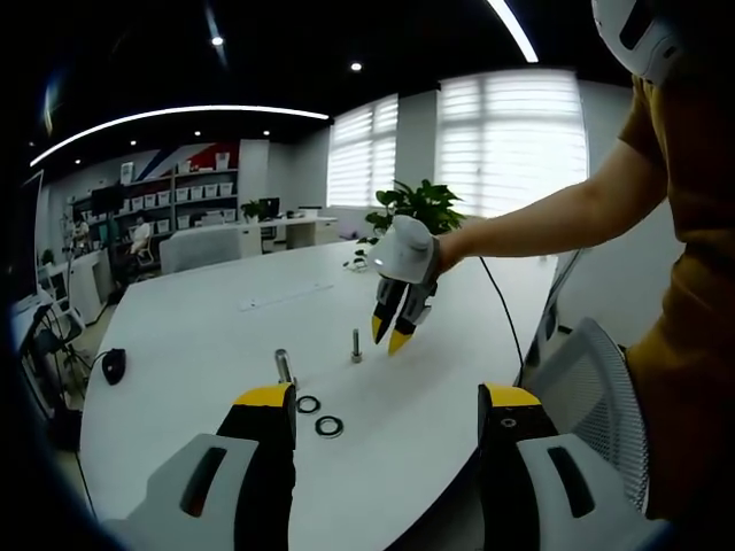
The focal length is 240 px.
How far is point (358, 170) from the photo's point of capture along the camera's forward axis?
347.9 centimetres

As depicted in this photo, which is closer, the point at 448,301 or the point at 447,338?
the point at 447,338

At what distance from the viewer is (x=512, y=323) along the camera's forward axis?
21.42 inches

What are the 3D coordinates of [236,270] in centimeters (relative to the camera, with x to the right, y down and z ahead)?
(-59.9, -4.2, 88.9)

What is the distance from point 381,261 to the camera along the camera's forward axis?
28.4 cm

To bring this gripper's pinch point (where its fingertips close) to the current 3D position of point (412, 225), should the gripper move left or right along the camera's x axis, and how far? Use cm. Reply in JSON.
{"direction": "right", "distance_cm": 3.4}

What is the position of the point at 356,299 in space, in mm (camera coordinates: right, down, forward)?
(-63, 51, 664)

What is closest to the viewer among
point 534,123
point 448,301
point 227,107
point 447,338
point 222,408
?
point 222,408

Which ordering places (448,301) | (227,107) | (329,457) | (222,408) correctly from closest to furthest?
1. (329,457)
2. (222,408)
3. (448,301)
4. (227,107)

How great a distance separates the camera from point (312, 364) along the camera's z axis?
38.4 centimetres

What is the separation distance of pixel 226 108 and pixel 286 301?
159.26 inches

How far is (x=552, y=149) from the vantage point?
154.1cm

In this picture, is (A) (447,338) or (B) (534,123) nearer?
(A) (447,338)

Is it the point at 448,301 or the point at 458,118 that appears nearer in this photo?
the point at 448,301

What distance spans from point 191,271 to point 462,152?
101.31 inches

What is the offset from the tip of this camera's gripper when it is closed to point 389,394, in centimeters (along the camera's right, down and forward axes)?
(1.2, 10.8, 21.2)

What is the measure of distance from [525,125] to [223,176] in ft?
16.276

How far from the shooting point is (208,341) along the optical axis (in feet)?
1.320

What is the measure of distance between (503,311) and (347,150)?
12.544ft

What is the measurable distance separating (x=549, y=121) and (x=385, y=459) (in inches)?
102.89

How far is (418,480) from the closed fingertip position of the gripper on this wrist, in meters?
0.177

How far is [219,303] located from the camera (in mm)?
579

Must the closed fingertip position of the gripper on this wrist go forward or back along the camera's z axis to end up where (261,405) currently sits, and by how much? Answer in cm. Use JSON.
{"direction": "back", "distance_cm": 3.3}

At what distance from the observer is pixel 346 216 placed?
378.5 cm

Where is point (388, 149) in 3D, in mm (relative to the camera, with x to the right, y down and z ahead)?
(128, -1789, 2984)

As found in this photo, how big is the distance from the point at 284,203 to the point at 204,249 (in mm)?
4528

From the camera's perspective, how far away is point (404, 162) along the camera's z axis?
108.13 inches
